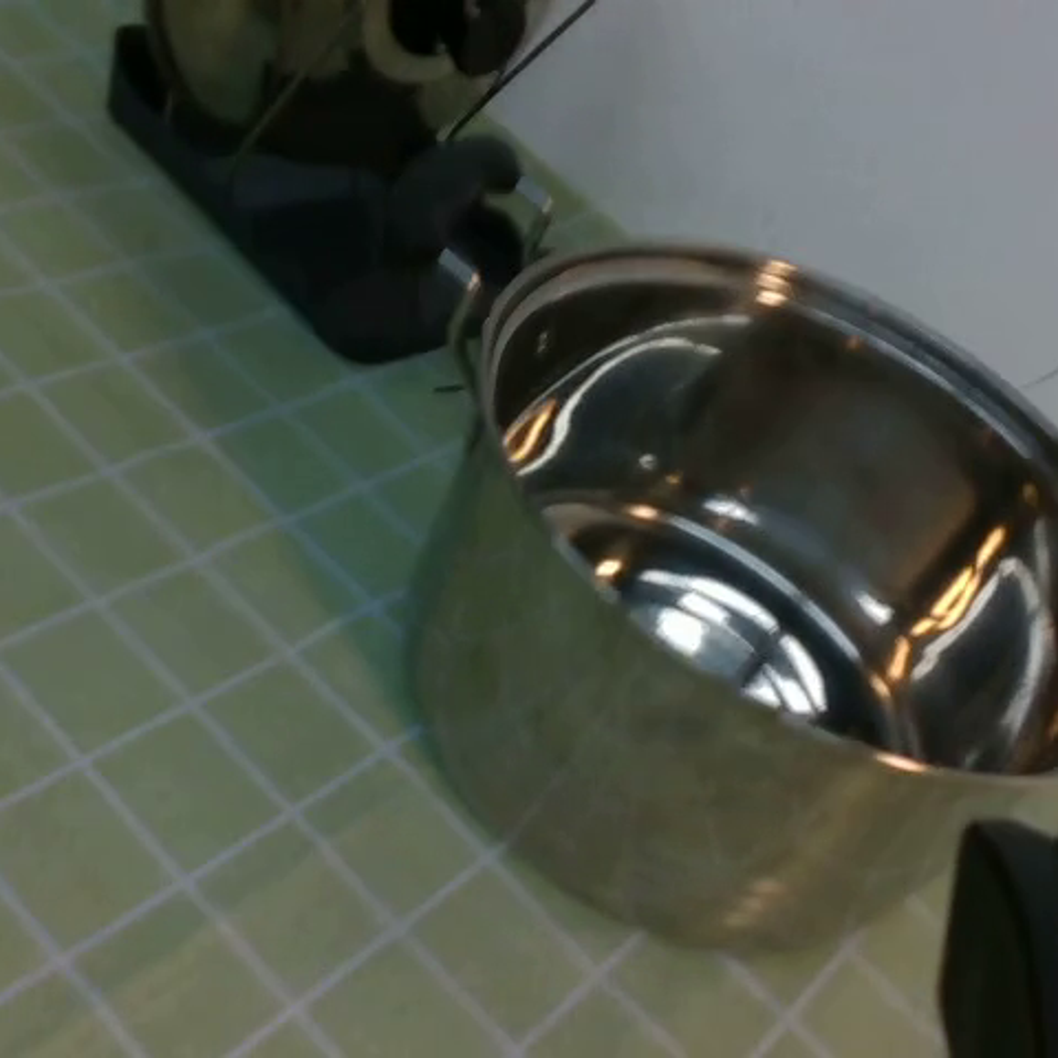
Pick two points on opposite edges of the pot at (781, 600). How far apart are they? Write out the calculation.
Actual size: about 23.9 cm
Edge pixels: (538, 868), (984, 368)
Size in the image = sqrt((984 - 538)^2 + (868 - 368)^2) = 670 px
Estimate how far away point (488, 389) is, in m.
0.375
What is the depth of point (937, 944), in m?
0.470
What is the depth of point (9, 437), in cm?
46.9
